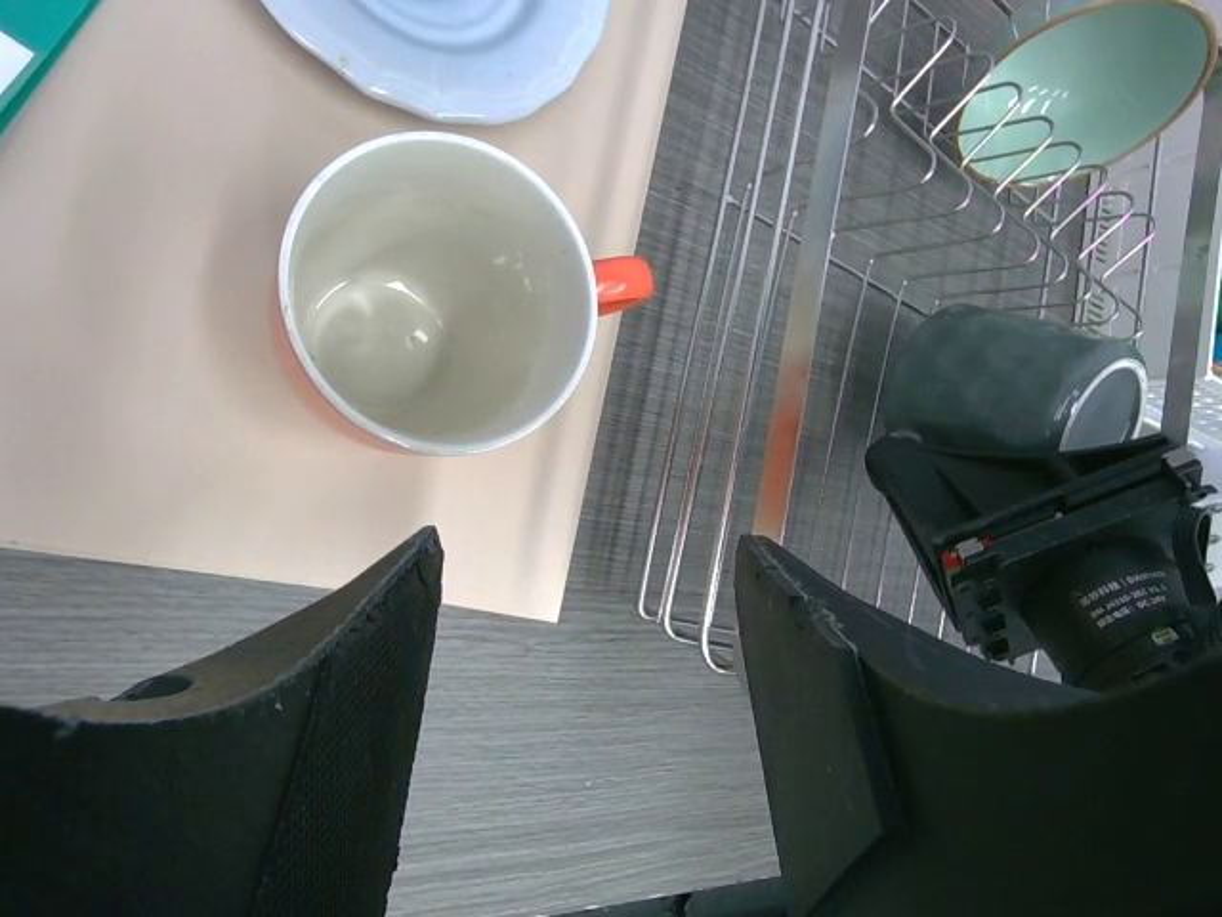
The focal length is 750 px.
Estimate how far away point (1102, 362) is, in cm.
34.9
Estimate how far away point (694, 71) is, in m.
0.363
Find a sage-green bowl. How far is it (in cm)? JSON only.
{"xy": [1110, 67], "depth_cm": 39.2}
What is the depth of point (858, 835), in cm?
8.3
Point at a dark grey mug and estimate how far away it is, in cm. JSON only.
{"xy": [986, 381], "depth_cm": 37.1}
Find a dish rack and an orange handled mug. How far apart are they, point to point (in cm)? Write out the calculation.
Dish rack: at (774, 457), depth ~ 25.4 cm
Orange handled mug: at (443, 291), depth ~ 28.1 cm
Difference in the image plane ~ 13.4 cm
Depth difference = 28.1 - 25.4 = 2.7 cm
Distance = sqrt(difference in the image plane**2 + depth difference**2) = sqrt(13.4**2 + 2.7**2) = 13.7 cm
